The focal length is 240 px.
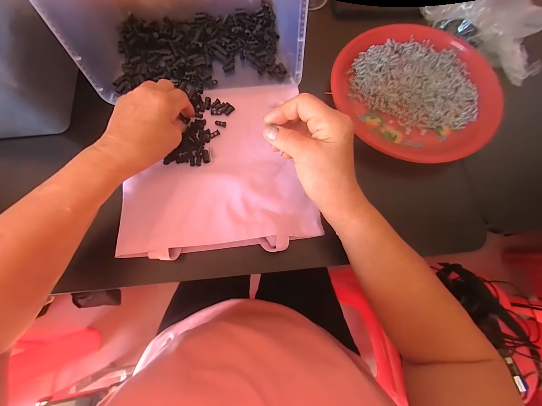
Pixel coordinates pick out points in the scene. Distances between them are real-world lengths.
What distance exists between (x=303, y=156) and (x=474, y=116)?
31.3 cm

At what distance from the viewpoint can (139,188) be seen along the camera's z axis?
326 mm

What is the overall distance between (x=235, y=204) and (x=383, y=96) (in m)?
0.277

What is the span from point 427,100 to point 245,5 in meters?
0.326

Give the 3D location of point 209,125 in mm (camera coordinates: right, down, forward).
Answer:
(-92, -116, 360)

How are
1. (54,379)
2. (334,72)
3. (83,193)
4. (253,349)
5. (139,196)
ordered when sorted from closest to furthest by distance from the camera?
(83,193)
(253,349)
(139,196)
(334,72)
(54,379)

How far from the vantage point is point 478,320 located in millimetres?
519

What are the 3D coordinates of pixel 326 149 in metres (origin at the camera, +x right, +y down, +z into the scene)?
(0.050, -0.048, 0.215)

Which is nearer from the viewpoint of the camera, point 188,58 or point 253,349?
point 253,349

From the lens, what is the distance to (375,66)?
382mm

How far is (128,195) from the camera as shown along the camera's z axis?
0.326 metres

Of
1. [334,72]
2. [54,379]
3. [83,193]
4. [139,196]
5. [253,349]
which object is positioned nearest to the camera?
[83,193]

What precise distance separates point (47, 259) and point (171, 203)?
0.129 m

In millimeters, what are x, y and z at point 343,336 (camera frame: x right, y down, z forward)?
(139, 258, 465)

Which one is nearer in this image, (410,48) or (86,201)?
(86,201)

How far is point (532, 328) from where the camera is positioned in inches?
20.64

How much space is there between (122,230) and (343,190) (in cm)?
27.4

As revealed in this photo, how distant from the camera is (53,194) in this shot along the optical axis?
0.739ft

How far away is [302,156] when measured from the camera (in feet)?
0.738

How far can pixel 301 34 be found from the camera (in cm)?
31.2

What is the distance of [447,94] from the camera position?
0.364 metres

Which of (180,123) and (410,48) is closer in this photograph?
(180,123)

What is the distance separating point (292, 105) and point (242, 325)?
28.4cm
